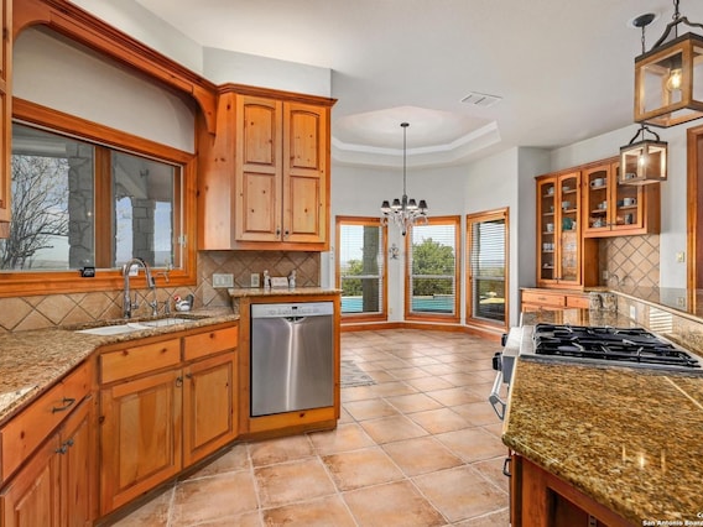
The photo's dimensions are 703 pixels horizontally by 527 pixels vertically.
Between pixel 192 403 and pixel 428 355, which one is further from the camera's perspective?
pixel 428 355

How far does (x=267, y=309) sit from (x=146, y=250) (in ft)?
3.28

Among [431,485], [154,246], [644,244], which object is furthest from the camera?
[644,244]

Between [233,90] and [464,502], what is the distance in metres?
3.12

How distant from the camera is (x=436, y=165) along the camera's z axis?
7.21 metres

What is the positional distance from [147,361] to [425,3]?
275 cm

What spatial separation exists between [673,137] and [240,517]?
5497 mm

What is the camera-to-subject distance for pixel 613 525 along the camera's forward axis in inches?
27.3

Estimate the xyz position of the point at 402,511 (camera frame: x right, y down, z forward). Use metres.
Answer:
(0.27, 1.28, 2.19)

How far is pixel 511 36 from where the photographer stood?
316 cm

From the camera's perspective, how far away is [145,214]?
10.1 ft

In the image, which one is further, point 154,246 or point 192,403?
point 154,246

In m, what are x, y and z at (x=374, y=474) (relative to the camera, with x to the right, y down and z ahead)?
(0.14, 1.27, 2.56)

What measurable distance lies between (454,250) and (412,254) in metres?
0.74

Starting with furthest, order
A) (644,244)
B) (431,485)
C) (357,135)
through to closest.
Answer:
1. (357,135)
2. (644,244)
3. (431,485)

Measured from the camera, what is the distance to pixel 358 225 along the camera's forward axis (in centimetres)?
751

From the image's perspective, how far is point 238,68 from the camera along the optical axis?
3.35 meters

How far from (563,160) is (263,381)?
17.5ft

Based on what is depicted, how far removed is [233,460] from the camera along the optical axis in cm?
272

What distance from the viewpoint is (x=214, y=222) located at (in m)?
3.25

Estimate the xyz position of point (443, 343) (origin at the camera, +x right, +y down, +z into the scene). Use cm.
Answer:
(139, 121, 641)

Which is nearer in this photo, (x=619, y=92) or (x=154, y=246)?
(x=154, y=246)

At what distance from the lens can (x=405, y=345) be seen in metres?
6.24
